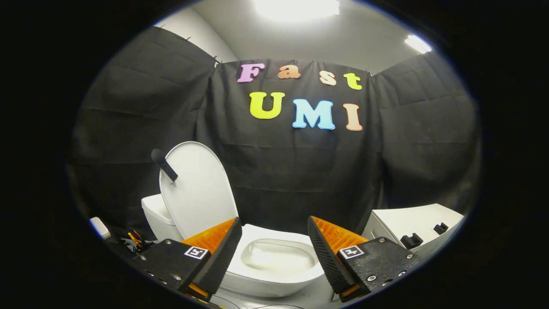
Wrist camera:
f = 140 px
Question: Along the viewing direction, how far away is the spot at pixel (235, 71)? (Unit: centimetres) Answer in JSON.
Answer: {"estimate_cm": 118.4}

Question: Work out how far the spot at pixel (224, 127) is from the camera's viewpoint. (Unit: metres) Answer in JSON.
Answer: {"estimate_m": 1.105}

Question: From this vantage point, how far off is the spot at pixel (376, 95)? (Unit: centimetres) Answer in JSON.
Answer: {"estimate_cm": 107.4}

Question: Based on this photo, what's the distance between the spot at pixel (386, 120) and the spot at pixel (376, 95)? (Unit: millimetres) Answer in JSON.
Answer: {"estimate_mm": 390}

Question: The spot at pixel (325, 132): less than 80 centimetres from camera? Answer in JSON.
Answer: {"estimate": false}

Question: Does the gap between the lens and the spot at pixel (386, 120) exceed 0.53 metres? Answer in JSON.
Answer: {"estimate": true}

